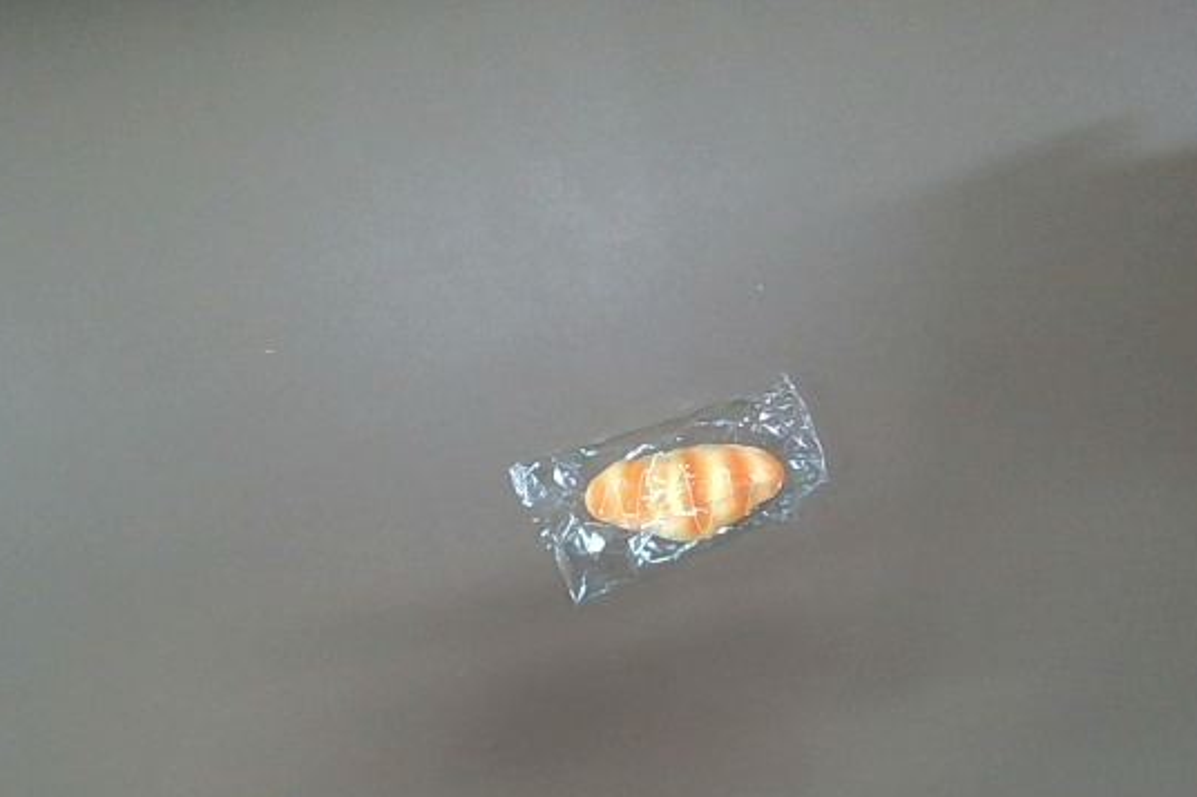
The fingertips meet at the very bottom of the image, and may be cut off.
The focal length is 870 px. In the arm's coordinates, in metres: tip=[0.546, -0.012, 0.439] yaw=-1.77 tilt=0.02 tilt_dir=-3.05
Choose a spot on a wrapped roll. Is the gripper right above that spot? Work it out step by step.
Wrapped roll: at (677, 490)
Where the gripper would land: (568, 467)
Gap right in the image: about 0.074 m
Gap up in the image: about -0.015 m
Image right, in the arm's axes = (cos(yaw), sin(yaw)) = (cos(-1.77), sin(-1.77)) = (-0.198, -0.980)
Image up, in the arm's axes = (-sin(yaw), cos(yaw)) = (0.980, -0.198)
Move = gap right * image right + gap up * image up = 0.074 * (-0.198, -0.980) + (-0.015) * (0.980, -0.198) = (-0.029, -0.070) m
New position = tip + move = (0.546, -0.012) + (-0.029, -0.070) = (0.517, -0.082) m
Length of the move = sqrt((-0.029)^2 + (-0.070)^2) = 0.076 m
Lined up (within 0.02 m)? 0.076 >= 0.02, so no
